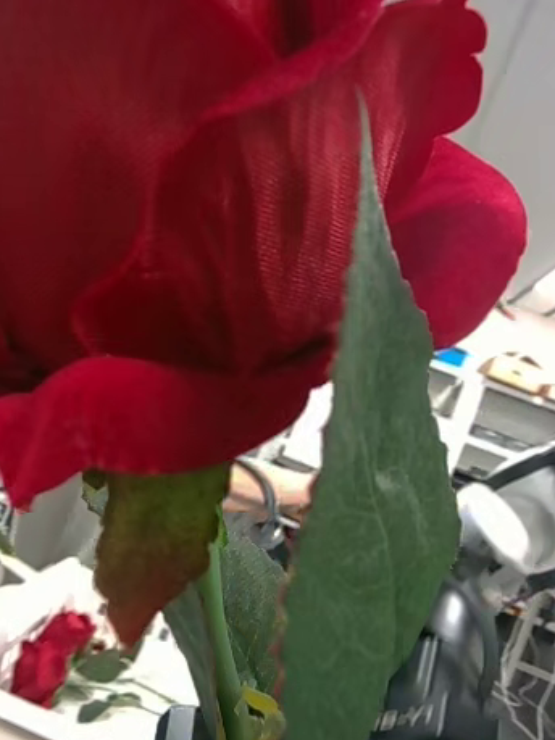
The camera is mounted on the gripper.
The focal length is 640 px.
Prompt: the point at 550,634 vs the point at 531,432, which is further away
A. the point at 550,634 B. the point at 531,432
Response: B

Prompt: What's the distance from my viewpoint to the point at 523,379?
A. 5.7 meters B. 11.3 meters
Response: A

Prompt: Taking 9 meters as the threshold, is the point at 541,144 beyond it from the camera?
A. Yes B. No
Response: B

